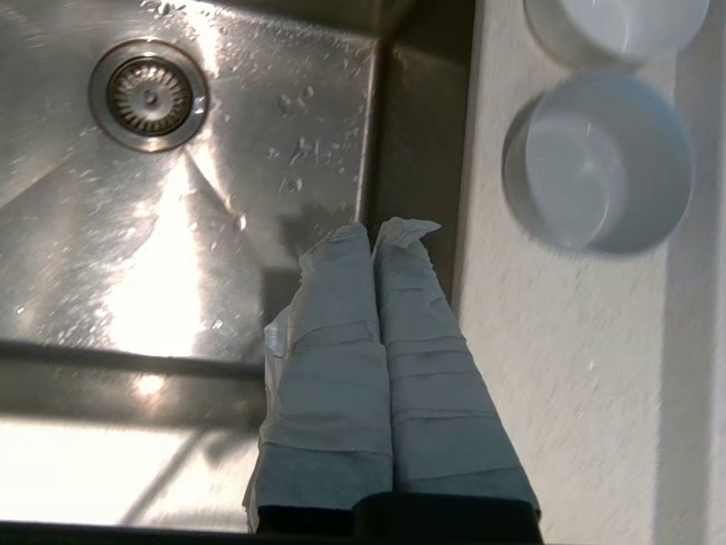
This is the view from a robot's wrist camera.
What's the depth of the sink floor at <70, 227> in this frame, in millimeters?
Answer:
488 millimeters
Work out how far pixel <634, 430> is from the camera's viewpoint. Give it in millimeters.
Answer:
367 millimeters
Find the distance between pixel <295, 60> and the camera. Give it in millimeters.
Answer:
562 millimeters
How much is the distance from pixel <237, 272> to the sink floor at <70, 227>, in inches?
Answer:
6.7 inches
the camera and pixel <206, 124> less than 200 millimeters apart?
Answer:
no
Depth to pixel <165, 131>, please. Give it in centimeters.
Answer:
52.2 centimeters
